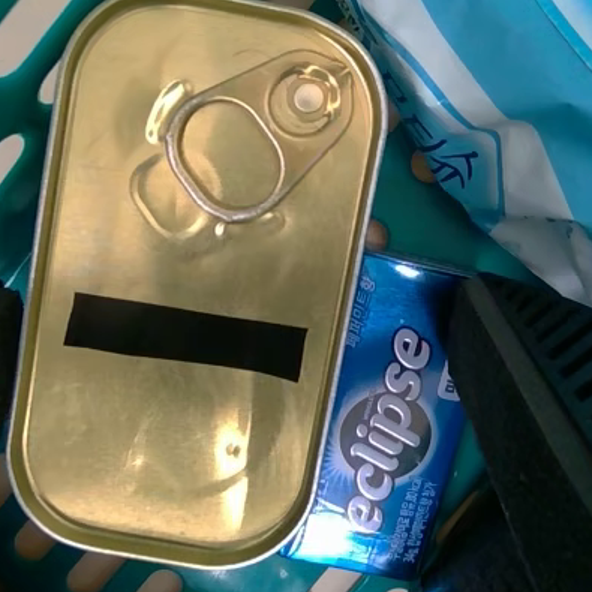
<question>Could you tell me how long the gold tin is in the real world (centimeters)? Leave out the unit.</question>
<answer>10.0</answer>
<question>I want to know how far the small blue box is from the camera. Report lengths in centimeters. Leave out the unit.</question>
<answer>13.4</answer>
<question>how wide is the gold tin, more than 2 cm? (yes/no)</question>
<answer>yes</answer>
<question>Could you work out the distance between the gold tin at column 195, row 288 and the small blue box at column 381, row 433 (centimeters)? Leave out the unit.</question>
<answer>6.0</answer>
